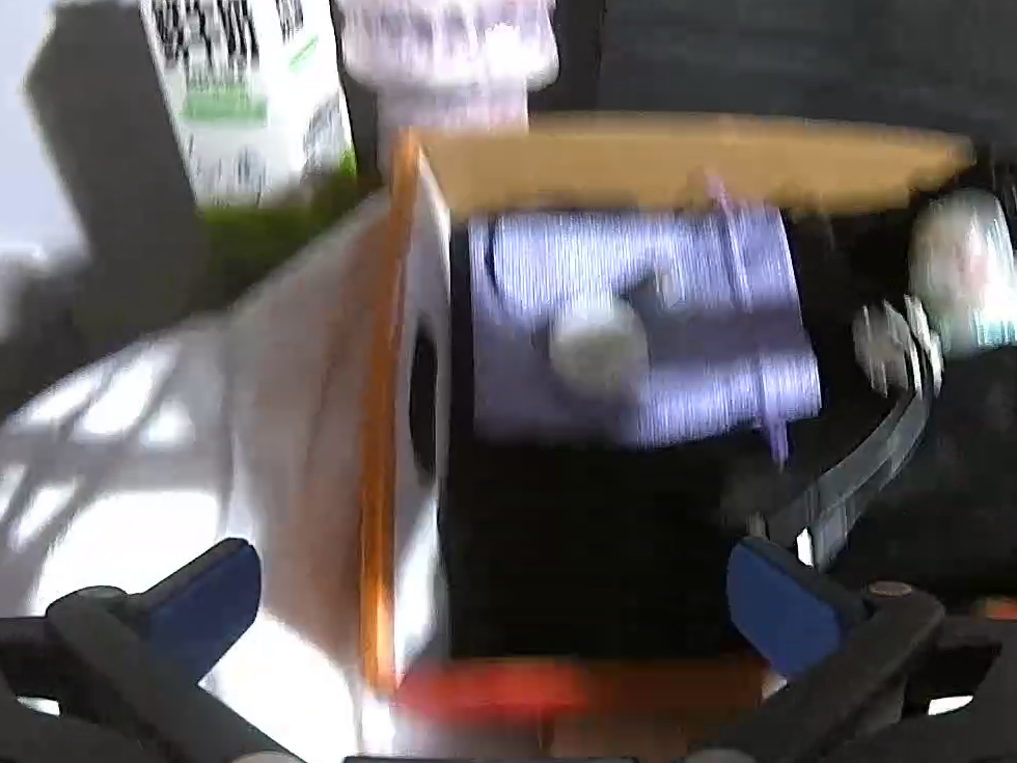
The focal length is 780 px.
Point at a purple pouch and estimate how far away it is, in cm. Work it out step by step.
Pixel: (709, 285)
Edge pixels: (472, 342), (804, 331)
Size in pixels = sqrt((804 - 472)**2 + (342 - 331)**2) = 332 px
True size ~ 14.1 cm
Depth = focal length * true size / size in pixels = 780 * 14.1 / 332 = 33.1 cm
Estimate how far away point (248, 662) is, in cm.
24.6
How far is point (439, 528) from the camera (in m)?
0.261
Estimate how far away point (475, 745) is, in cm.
24.4
